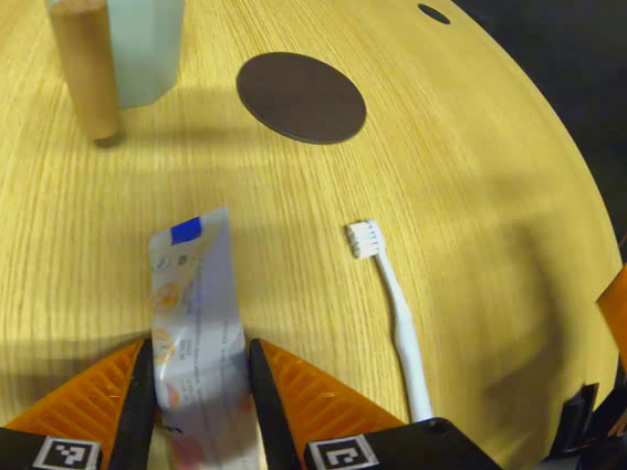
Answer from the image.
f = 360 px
Operator: Along the viewing direction, how far away is the white toothbrush @ [399, 319]?
A. 9.6 cm
B. 19.2 cm
Robot: B. 19.2 cm
Operator: Along the viewing direction, how far away is point [227, 6]?
A. 26.0 cm
B. 14.5 cm
Robot: A. 26.0 cm
Operator: Along the viewing direction, how far away is the pale blue cup @ [142, 25]?
A. 19.8 cm
B. 13.2 cm
Robot: B. 13.2 cm
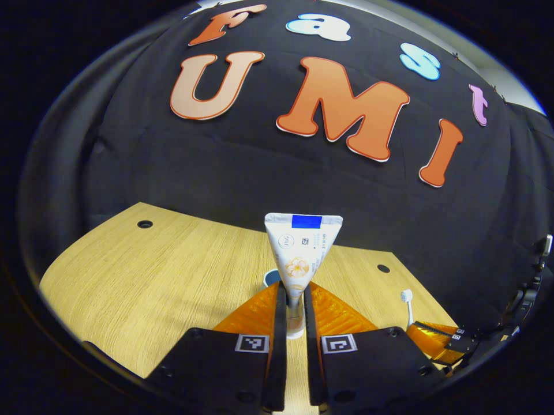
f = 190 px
Operator: Along the viewing direction, how far away is the toothpaste @ [300, 253]?
A. 11.6 cm
B. 22.1 cm
Robot: A. 11.6 cm
Operator: Along the viewing direction, how far away is point [349, 91]?
A. 22.9 cm
B. 39.3 cm
Robot: B. 39.3 cm
Operator: Along the viewing direction, how far away is point [203, 190]?
A. 27.7 cm
B. 58.6 cm
Robot: B. 58.6 cm
